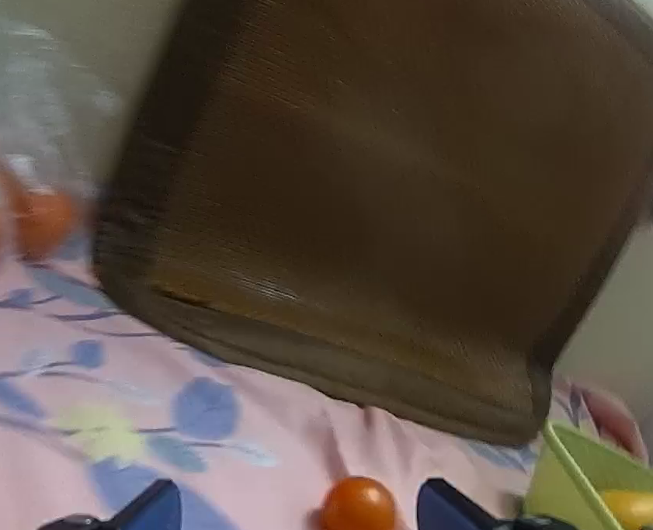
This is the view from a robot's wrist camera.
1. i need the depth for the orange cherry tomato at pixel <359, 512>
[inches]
I'd say 7.9 inches.
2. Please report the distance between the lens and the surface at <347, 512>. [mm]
Around 201 millimetres.
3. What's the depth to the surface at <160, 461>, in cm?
Maybe 19.5 centimetres.
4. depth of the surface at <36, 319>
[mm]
Close to 230 millimetres.
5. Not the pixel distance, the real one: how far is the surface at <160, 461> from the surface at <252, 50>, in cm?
About 22.5 centimetres apart.
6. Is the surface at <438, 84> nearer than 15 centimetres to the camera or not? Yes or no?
No.
